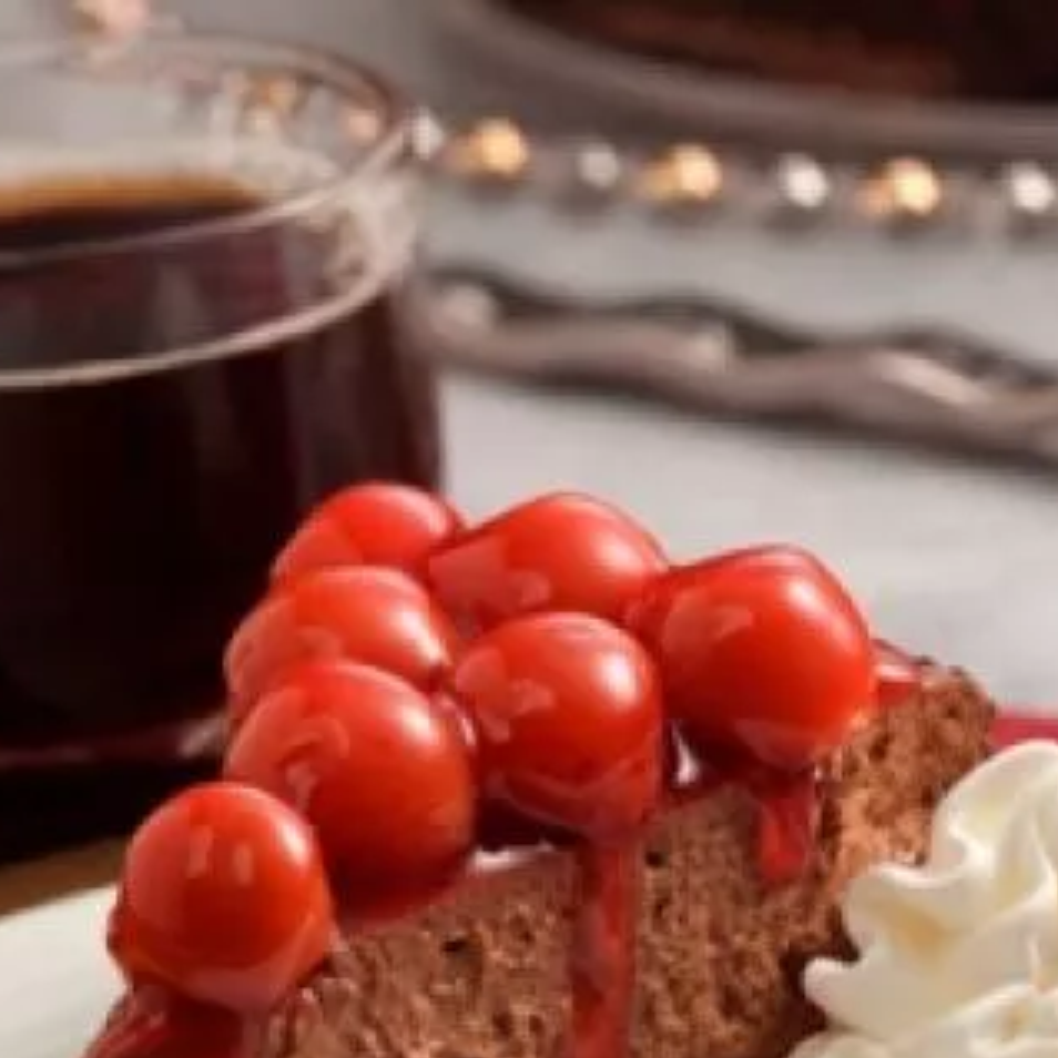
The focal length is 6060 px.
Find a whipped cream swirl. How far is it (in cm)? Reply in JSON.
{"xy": [1013, 1016], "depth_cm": 54.5}
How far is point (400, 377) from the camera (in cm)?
66.7
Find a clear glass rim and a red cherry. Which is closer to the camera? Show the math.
Clear glass rim: at (28, 54), depth ≈ 71.0 cm
Red cherry: at (543, 563), depth ≈ 56.2 cm
Comparison: 56.2 < 71.0
Closer: red cherry
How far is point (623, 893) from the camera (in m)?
0.549
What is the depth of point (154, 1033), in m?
0.520
